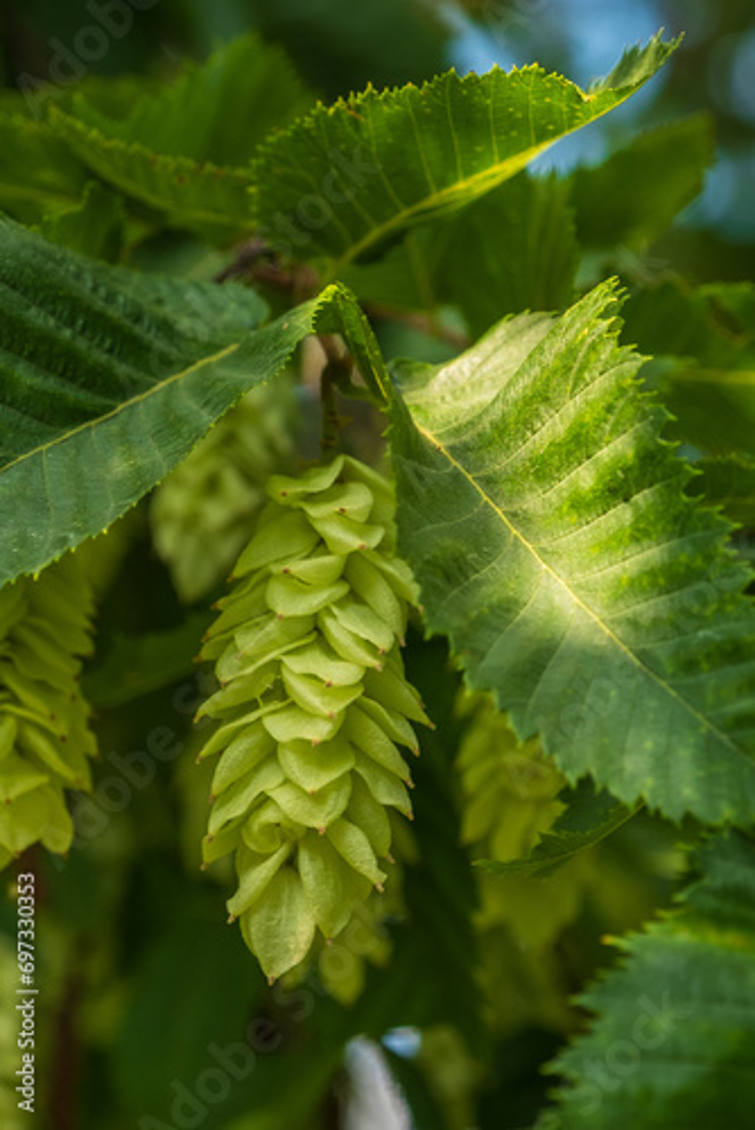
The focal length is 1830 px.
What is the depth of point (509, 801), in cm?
22.4
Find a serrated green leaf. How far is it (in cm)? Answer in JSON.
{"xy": [419, 154], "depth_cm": 20.1}
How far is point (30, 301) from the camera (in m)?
0.191
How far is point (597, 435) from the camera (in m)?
0.174
